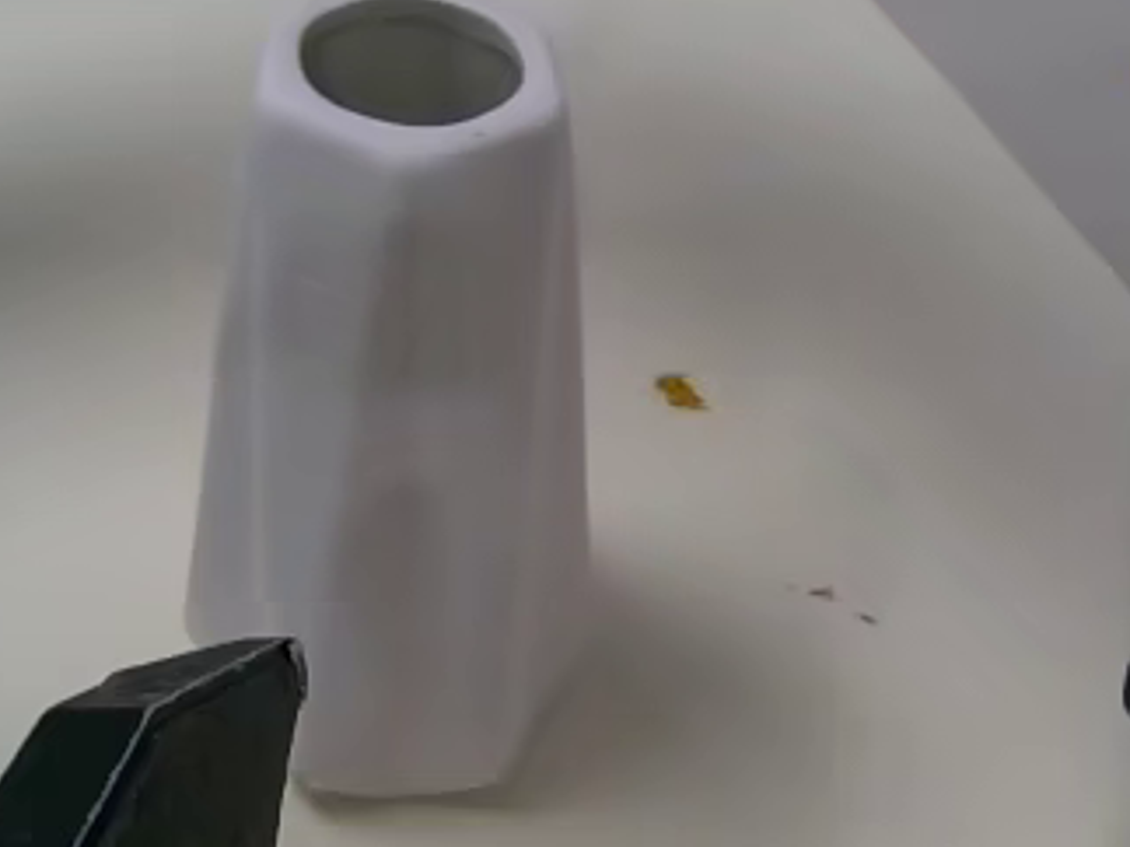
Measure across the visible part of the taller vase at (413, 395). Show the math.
Actual size ≈ 5.7 cm
Endpoints: (215, 395), (578, 395)
Apparent size = 578 - 215 = 363 px
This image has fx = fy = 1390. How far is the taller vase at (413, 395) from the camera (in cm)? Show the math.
Depth = focal length * actual size / apparent size = 1390 * 5.7 / 363 = 21.8 cm
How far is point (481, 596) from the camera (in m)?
0.235
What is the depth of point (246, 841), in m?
0.093
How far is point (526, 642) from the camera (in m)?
0.252
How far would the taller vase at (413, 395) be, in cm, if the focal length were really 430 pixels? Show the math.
Depth = focal length * actual size / apparent size = 430 * 5.7 / 363 = 6.8 cm
